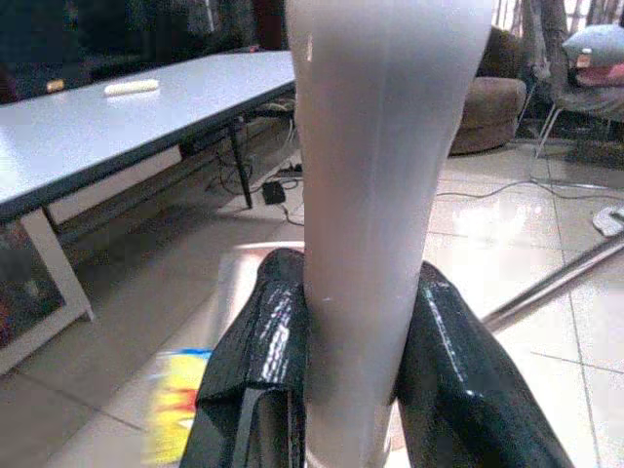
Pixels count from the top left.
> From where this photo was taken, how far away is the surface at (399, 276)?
I'd say 6.5 centimetres.
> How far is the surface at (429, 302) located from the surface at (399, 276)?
roughly 1.4 centimetres
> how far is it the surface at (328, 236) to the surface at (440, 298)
Estimated: 2.8 centimetres.
